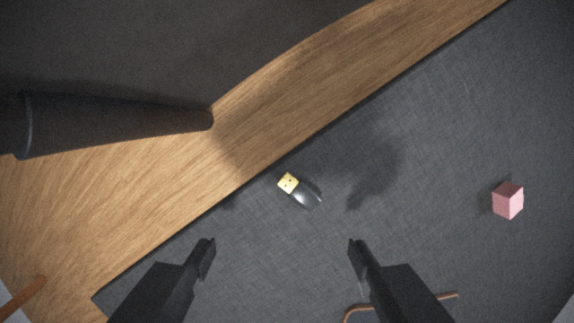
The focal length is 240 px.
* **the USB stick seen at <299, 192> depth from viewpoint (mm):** 177
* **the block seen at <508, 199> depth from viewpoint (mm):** 167
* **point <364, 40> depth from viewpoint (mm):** 905
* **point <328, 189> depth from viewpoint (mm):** 187
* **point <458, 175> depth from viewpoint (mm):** 188
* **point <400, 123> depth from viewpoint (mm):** 179
